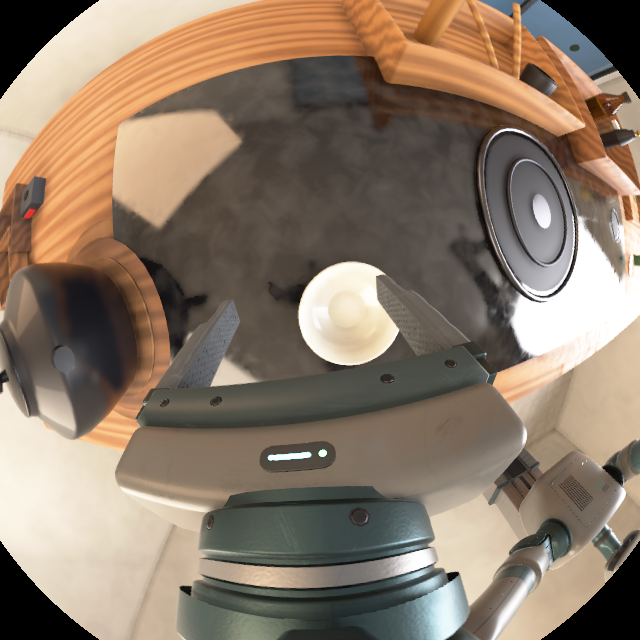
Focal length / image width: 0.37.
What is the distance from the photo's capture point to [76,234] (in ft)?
0.943

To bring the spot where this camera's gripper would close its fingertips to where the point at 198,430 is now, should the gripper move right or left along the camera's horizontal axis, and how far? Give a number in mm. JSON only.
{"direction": "left", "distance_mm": 25}

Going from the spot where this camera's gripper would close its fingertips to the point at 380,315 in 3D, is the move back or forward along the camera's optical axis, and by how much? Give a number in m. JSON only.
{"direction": "forward", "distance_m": 0.098}

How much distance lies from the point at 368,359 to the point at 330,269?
11.8cm

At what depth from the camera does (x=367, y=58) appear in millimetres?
216

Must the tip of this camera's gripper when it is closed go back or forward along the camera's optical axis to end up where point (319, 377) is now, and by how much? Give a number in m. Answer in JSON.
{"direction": "back", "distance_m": 0.129}

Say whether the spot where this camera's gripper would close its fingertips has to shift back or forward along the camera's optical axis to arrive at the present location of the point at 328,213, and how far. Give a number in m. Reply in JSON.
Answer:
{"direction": "forward", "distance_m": 0.081}

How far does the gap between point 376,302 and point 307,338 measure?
10.4 cm

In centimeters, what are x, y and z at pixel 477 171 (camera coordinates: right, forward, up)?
(25.6, 26.6, 24.1)

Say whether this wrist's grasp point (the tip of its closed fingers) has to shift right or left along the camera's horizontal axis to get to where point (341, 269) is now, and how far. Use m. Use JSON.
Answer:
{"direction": "right", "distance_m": 0.038}

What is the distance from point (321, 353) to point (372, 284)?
0.109 metres

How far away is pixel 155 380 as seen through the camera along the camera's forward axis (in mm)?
337

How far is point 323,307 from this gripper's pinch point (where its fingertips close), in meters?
0.101

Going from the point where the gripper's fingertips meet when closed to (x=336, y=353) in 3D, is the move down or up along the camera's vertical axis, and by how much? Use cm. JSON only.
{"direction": "down", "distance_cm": 6.1}

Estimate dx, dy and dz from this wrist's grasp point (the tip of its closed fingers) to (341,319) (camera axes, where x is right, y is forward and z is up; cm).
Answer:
(4.2, 10.8, -1.8)

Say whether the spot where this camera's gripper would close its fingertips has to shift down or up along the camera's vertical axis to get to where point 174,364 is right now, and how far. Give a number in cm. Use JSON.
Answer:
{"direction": "down", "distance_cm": 4.5}

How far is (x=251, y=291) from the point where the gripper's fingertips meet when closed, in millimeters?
131

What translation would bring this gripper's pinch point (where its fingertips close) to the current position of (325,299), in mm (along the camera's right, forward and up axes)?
(20, 97, 8)

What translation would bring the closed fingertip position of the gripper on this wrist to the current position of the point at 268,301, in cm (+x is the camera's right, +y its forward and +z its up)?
(-5.7, 10.6, 0.6)

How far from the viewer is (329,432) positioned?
0.056 metres
